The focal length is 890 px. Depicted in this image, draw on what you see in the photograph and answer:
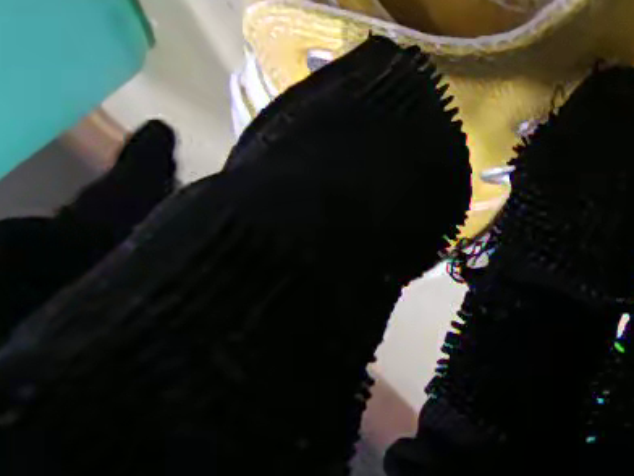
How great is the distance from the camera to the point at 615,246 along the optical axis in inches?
3.75

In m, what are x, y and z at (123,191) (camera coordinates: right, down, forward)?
(-0.053, -0.014, 0.284)

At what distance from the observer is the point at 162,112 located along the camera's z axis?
1.906ft

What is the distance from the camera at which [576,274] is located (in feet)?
0.316

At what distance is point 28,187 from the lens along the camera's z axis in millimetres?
697

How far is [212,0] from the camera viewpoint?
0.351 metres

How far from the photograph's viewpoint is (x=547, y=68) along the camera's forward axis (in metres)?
0.091

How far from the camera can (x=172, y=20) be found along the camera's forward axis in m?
0.416

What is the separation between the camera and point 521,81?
9.3 centimetres

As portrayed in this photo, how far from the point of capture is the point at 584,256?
3.77 inches
